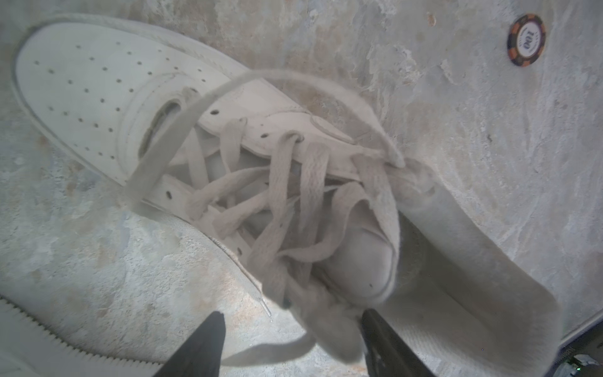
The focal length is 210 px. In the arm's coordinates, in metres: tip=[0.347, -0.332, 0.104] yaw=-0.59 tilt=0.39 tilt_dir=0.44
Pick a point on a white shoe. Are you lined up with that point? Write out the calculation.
White shoe: pixel (97, 81)
Where the gripper would land: (271, 247)
Offset right in the image ≈ -0.096 m
Offset up in the image ≈ 0.106 m
Image right, in the arm's axes = (cos(yaw), sin(yaw)) = (cos(-0.59), sin(-0.59)) = (0.831, -0.556)
Image up, in the arm's axes = (-sin(yaw), cos(yaw)) = (0.556, 0.831)
Move = offset right * image right + offset up * image up = -0.096 * (0.831, -0.556) + 0.106 * (0.556, 0.831) = (-0.021, 0.141) m
Goal = tip + move = (0.347, -0.332) + (-0.021, 0.141) = (0.326, -0.191) m
Distance to move = sqrt((-0.021)^2 + 0.141^2) = 0.143 m
Lined up (within 0.02 m)? 0.143 >= 0.02, so no
